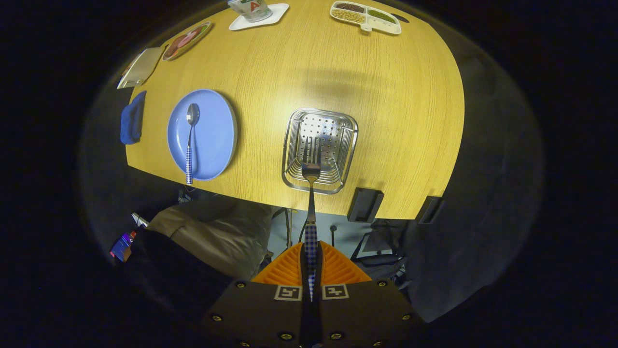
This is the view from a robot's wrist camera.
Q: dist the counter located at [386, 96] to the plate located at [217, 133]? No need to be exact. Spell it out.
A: Thirty-three centimetres.
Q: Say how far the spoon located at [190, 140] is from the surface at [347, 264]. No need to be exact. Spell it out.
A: Thirty-eight centimetres.
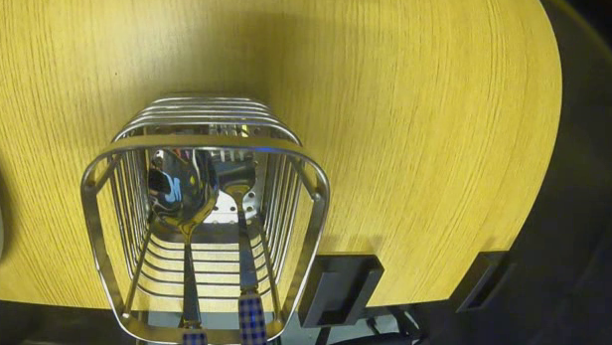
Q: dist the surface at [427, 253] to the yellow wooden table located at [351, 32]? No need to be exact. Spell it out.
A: Twenty-three centimetres.
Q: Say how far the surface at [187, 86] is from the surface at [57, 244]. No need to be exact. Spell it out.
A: Eighteen centimetres.
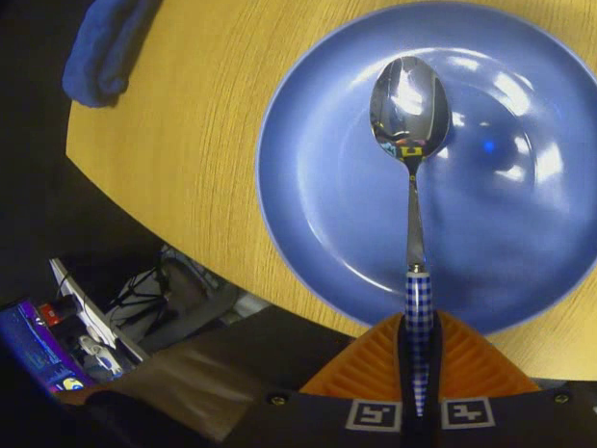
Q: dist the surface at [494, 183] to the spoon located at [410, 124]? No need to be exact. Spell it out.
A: Six centimetres.
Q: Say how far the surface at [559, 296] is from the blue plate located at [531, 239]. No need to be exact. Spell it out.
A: Four centimetres.
